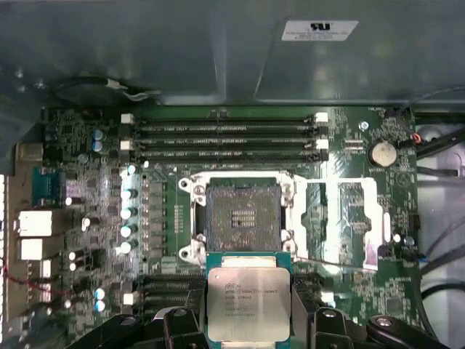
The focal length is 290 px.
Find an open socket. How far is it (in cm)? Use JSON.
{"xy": [243, 218], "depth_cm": 22.9}
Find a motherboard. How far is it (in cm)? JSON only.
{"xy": [80, 146], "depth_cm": 23.2}
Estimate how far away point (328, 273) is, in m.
0.23
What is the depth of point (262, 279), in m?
0.15
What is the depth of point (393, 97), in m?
0.22
